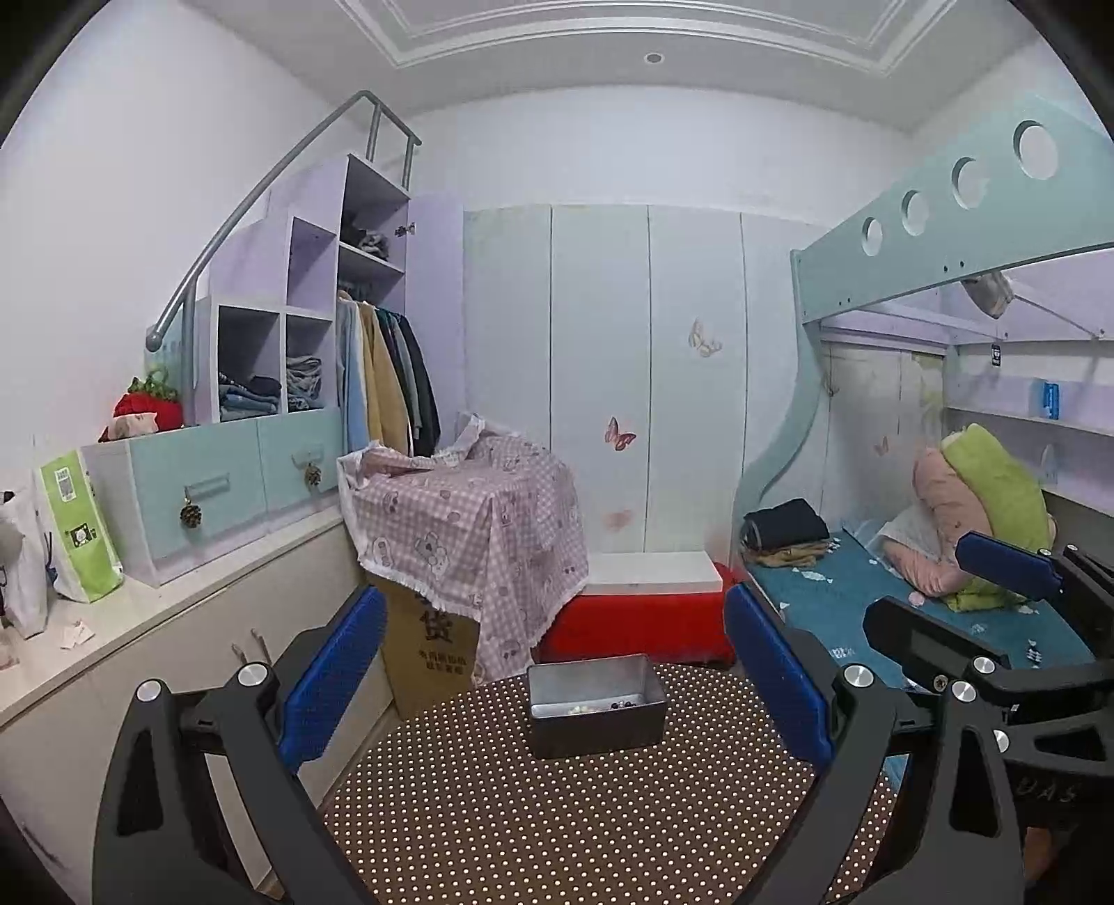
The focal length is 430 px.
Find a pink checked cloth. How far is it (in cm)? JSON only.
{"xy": [477, 526], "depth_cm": 102.7}
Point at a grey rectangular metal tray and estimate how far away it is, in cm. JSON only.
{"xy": [578, 720], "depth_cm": 38.0}
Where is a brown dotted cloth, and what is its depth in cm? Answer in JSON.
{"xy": [450, 812], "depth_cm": 30.8}
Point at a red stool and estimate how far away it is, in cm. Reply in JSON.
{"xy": [663, 626], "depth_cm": 146.6}
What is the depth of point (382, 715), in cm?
119.2
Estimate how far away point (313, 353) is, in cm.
119.2
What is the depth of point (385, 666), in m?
1.228
